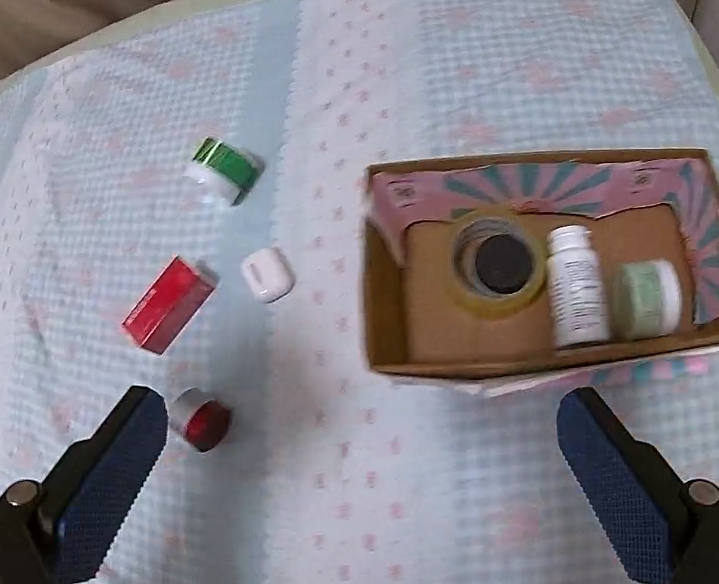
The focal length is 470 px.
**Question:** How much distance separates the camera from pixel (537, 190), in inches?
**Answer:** 15.5 in

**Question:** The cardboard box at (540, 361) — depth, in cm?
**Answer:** 31.1 cm

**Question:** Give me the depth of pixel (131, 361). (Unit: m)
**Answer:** 0.491 m

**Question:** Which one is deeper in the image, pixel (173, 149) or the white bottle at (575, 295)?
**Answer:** pixel (173, 149)

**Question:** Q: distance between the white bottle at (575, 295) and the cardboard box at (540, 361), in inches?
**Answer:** 3.4 in

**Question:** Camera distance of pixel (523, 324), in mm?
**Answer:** 406 mm

